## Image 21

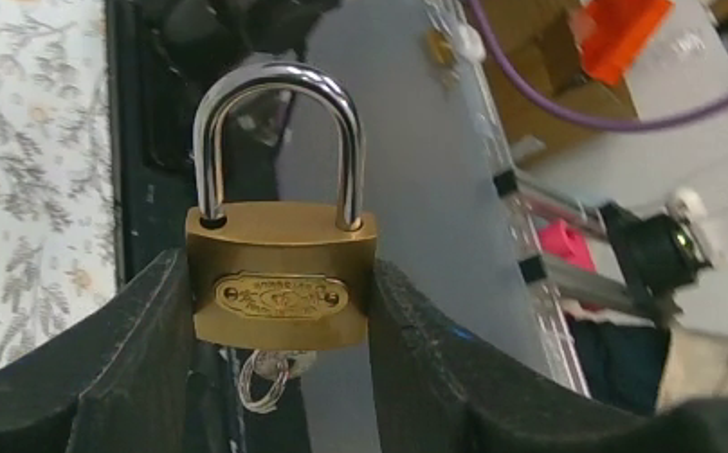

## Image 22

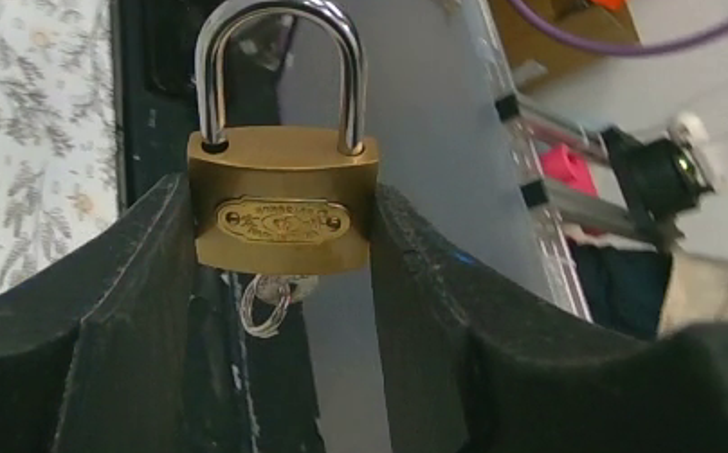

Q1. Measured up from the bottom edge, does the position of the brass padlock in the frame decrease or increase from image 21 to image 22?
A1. Increase

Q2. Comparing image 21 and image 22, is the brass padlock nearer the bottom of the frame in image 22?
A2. No

